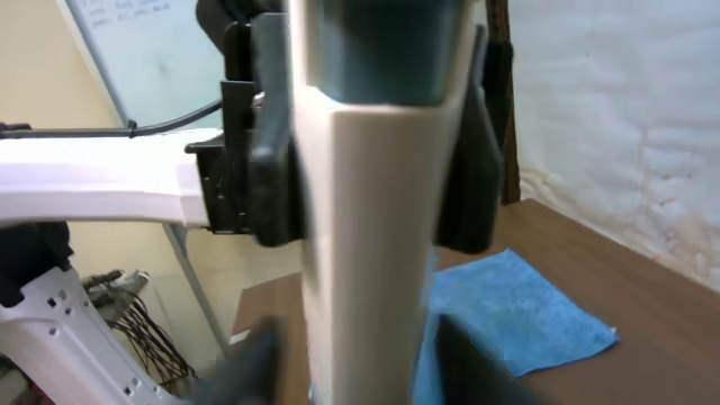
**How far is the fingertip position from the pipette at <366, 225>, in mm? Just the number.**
47

